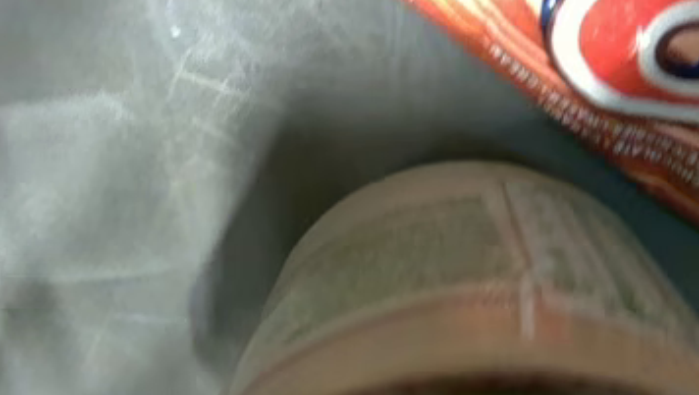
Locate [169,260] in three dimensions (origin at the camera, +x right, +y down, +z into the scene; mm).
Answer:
(-32, 11, 117)

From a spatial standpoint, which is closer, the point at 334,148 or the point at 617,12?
the point at 617,12

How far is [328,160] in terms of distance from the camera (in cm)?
10.6

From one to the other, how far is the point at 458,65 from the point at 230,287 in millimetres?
56

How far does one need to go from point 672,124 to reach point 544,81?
1.7cm

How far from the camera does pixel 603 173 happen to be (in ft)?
0.330

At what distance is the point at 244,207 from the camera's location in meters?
0.111

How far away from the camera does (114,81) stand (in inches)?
4.18

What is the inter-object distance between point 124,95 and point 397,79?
0.146 ft

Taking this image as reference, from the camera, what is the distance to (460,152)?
0.336 feet

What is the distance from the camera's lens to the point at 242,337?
12.1 centimetres

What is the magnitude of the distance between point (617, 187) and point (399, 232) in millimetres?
42

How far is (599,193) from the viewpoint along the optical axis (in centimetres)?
10.2

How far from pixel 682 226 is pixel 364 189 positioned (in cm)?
5.3

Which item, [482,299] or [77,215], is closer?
[482,299]

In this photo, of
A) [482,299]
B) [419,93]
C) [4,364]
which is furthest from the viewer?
[4,364]

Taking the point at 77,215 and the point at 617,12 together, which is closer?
the point at 617,12

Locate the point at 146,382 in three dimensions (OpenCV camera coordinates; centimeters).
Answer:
(-4.0, 3.7, 12.7)

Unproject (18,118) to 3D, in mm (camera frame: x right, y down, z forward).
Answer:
(-55, -13, 110)

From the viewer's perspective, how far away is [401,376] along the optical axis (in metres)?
0.056

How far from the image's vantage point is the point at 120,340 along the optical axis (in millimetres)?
124

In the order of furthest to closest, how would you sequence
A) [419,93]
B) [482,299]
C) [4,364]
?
1. [4,364]
2. [419,93]
3. [482,299]

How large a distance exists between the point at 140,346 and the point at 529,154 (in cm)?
8.1
